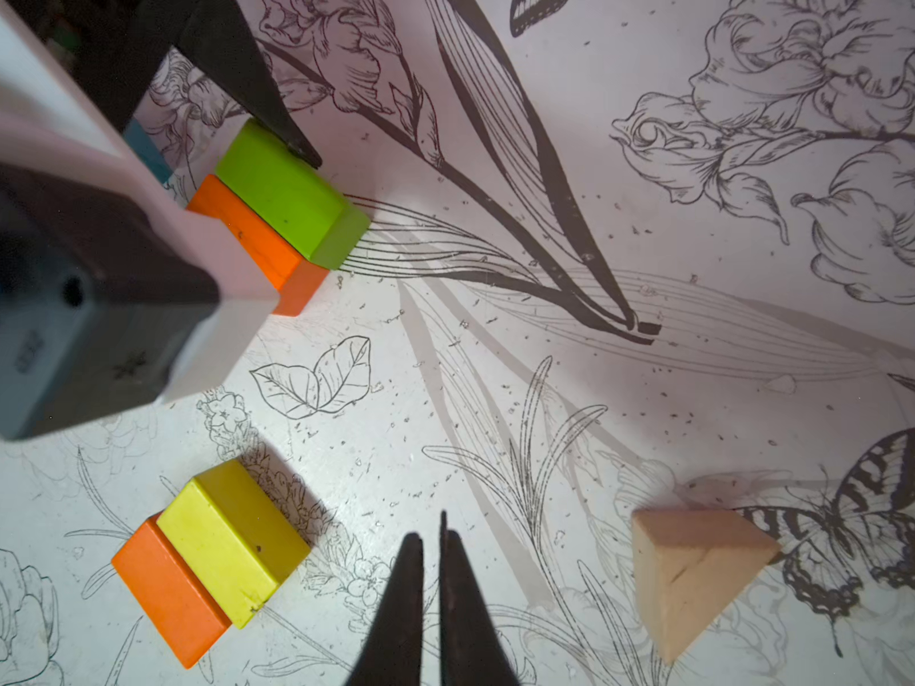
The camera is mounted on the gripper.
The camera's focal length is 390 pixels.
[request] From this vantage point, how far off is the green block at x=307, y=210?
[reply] 0.165 m
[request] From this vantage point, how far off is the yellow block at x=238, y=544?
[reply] 0.169 m
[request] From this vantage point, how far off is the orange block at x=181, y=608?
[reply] 0.174 m
